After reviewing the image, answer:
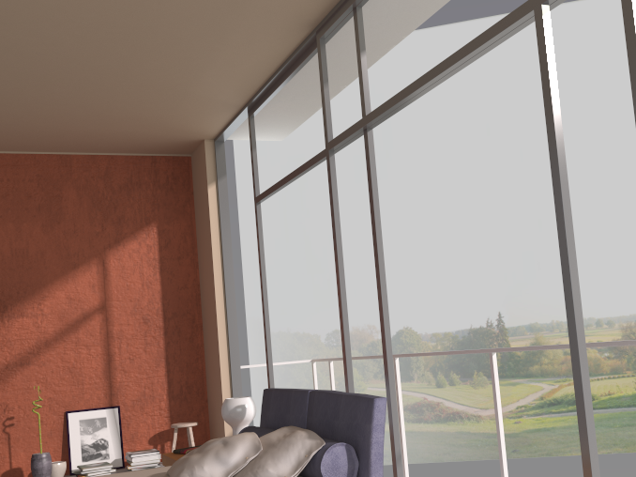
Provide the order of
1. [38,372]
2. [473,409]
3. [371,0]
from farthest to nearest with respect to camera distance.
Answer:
[473,409]
[38,372]
[371,0]

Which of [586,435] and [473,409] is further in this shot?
[473,409]

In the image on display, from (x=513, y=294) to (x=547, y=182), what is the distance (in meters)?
3.30

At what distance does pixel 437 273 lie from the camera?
24.0 meters

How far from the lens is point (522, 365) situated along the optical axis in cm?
2290

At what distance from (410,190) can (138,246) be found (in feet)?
56.4

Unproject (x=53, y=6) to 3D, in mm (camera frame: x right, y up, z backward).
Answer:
(-1442, 1266, -4727)

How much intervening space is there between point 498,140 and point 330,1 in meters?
19.6

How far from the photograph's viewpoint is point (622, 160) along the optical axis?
74.1ft

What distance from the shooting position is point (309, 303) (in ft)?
82.6

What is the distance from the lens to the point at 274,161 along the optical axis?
26.0 metres

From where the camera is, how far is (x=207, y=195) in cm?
766

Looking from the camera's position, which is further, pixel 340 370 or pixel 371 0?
pixel 340 370

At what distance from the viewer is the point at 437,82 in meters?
3.94

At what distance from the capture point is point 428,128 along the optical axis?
2449 centimetres

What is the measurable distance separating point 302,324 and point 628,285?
9517mm

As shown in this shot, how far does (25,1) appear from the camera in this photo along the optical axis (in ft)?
15.3

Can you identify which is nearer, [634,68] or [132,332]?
[634,68]

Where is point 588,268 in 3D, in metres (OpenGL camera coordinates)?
(7.50, -0.81, -22.58)

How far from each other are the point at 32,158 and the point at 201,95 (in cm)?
215

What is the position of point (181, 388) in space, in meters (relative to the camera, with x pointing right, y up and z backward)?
(-1.27, -1.40, -7.87)

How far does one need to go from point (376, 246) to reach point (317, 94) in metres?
2.35

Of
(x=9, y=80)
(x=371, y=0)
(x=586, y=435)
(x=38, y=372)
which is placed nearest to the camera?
(x=586, y=435)
